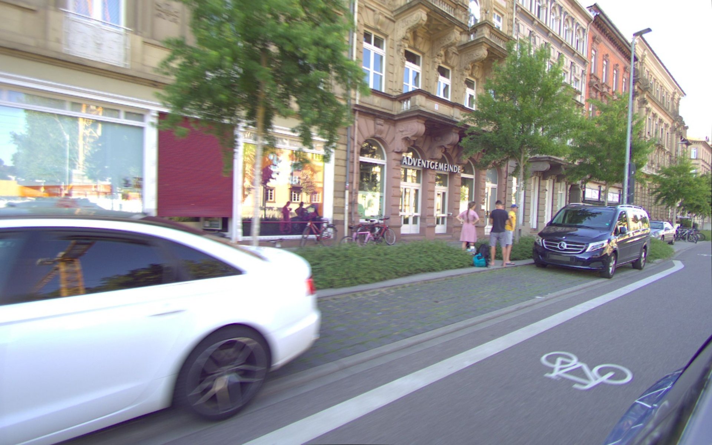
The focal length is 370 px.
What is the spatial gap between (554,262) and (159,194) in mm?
10726

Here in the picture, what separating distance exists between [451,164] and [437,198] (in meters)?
2.38

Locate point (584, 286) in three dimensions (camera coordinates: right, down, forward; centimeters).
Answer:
(516, 145, 812)

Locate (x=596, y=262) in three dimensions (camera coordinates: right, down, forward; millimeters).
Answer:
(6147, 1068, 9212)

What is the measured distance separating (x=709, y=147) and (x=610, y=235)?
8819 cm

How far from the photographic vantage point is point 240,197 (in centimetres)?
1099

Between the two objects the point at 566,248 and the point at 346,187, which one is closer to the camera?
the point at 566,248

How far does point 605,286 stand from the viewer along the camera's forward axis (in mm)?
8159

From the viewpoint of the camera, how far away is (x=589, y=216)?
12.1 metres

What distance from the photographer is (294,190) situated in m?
12.5

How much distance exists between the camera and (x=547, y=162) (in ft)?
72.2

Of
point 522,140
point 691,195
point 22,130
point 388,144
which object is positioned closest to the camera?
point 22,130

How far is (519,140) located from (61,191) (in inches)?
514

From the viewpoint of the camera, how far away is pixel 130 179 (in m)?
9.40

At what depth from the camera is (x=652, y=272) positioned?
10.5 metres

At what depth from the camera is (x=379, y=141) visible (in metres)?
15.0

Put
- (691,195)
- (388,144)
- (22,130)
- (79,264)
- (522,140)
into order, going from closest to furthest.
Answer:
(79,264) → (22,130) → (522,140) → (388,144) → (691,195)

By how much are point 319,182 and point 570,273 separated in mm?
8118

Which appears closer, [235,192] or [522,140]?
[235,192]

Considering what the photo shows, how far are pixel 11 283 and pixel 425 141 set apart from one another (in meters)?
15.5

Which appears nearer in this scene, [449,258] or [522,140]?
[449,258]

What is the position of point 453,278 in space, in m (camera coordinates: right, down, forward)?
(2.25, 1.28, 8.13)

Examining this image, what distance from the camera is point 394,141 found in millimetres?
15014
